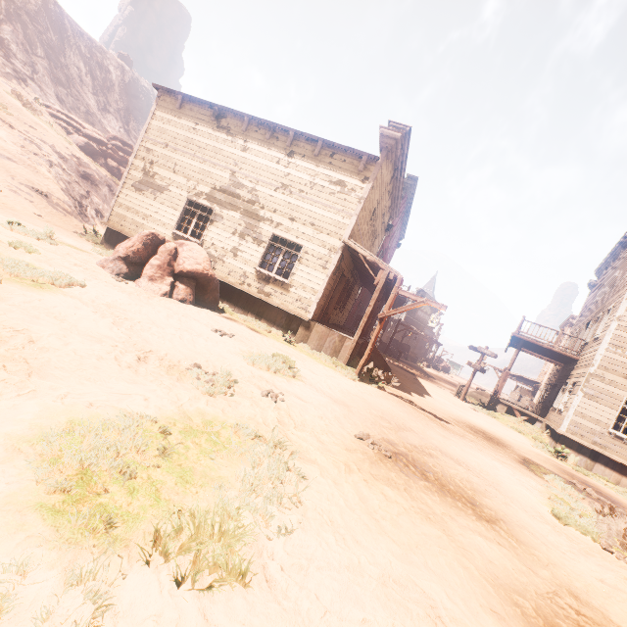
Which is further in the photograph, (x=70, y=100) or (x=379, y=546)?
(x=70, y=100)

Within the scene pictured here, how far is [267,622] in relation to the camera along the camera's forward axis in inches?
64.2

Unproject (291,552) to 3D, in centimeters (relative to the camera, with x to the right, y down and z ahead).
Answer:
(-15, 164, 215)

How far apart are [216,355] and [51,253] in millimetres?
5807

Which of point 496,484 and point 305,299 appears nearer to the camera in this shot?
point 496,484

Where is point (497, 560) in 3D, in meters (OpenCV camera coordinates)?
(1.85, 2.50, 3.16)

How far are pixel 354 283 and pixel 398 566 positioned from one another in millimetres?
15645

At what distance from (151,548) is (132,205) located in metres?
14.6

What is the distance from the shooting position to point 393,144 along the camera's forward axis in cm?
1086

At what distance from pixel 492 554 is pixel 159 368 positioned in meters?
4.36

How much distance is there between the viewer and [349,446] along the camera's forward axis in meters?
4.39

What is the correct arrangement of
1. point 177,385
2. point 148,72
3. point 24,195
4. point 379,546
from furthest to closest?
point 148,72, point 24,195, point 177,385, point 379,546

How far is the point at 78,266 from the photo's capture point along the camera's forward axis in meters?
7.91

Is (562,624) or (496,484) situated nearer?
(562,624)

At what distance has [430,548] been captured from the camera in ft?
9.56

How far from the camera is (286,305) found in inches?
455

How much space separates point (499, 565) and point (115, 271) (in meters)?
10.0

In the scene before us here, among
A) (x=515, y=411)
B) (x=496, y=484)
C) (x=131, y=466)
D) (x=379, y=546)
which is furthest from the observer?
(x=515, y=411)

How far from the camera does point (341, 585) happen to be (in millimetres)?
2082

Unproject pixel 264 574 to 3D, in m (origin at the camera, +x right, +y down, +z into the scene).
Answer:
(-0.30, 1.60, 1.92)

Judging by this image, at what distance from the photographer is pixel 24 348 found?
10.4 feet

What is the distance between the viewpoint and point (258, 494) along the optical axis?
8.17 feet

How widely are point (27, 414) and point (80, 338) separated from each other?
1895 mm
